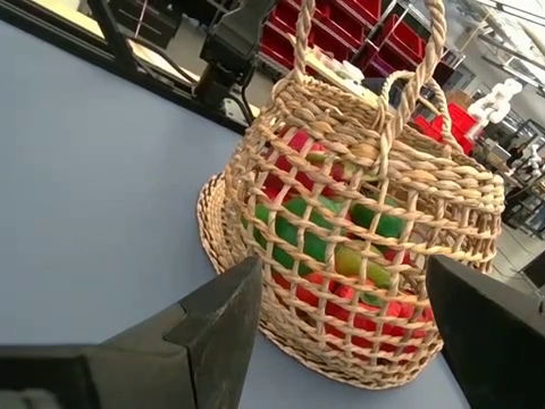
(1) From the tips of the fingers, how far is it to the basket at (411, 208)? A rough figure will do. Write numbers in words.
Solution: Eighteen centimetres.
